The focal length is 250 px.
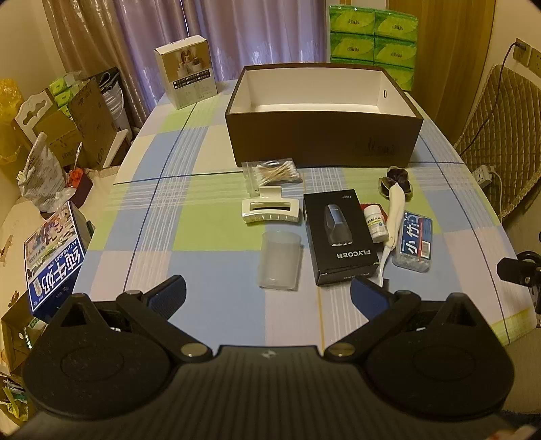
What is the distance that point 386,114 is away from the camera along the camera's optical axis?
0.351 m

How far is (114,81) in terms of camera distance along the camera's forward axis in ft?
3.849

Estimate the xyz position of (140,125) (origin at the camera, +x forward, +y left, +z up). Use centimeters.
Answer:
(160.1, 93.3, 66.7)

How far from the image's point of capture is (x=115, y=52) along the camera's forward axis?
1.141 meters

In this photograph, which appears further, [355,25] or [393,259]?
[355,25]

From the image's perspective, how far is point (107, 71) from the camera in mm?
1149

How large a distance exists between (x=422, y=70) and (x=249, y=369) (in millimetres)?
1004

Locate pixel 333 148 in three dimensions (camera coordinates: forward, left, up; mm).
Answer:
(420, -115, 117)

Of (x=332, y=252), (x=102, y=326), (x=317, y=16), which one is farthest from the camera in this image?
(x=317, y=16)

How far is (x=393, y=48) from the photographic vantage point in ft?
1.761

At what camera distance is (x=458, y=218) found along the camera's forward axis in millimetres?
355

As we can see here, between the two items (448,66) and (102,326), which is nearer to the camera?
(102,326)

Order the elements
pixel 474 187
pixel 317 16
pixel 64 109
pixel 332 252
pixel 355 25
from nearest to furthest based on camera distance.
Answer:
pixel 332 252, pixel 474 187, pixel 355 25, pixel 64 109, pixel 317 16

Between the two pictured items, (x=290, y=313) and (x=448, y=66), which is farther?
(x=448, y=66)

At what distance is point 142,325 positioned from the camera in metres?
0.069

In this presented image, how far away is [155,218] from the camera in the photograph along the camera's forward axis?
416 mm

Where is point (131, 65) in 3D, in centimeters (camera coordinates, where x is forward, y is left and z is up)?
(125.3, 88.8, 98.3)

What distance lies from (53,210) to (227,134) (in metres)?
0.835

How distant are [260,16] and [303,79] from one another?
105.5 centimetres

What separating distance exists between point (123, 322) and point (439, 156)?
59.7 centimetres

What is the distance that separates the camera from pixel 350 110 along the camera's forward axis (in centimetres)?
56.5

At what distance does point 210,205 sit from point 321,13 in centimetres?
141.5

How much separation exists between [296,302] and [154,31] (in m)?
1.651
